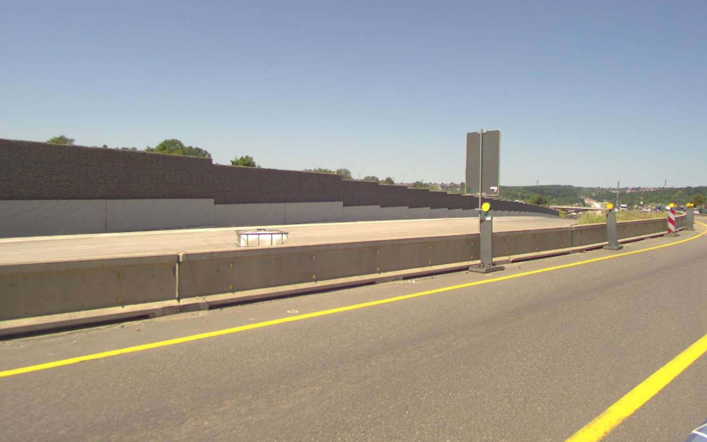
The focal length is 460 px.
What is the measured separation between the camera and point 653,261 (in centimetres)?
1182

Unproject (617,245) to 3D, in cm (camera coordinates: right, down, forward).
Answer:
(859, 75, 1540)

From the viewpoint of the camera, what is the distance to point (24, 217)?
23.7 metres

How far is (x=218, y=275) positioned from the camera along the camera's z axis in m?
6.59

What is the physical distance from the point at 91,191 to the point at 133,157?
3.47 m

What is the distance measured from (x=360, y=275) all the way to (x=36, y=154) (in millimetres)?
23821

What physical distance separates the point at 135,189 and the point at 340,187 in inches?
1036

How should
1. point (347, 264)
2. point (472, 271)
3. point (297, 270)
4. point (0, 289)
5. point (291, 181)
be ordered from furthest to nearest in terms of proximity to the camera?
point (291, 181) > point (472, 271) > point (347, 264) > point (297, 270) > point (0, 289)

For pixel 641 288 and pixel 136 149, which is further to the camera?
pixel 136 149

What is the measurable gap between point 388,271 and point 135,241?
1530 cm

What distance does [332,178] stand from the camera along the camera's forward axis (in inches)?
2006

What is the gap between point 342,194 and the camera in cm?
5330

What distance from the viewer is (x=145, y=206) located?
30.0 metres

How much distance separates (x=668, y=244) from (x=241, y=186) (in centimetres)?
2999

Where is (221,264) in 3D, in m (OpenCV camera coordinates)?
(-1.91, 0.59, 6.62)

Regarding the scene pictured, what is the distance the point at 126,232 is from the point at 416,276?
20068 mm

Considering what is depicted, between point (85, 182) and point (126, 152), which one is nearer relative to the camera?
point (85, 182)

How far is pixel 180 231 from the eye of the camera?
27.1 meters

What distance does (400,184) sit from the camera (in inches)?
2669

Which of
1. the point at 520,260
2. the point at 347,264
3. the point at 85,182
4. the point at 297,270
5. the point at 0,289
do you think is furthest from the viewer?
the point at 85,182

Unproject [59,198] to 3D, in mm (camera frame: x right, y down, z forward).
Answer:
(-16507, -1185, 25286)

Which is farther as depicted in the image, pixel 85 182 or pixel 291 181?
pixel 291 181

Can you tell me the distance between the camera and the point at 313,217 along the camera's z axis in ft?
156
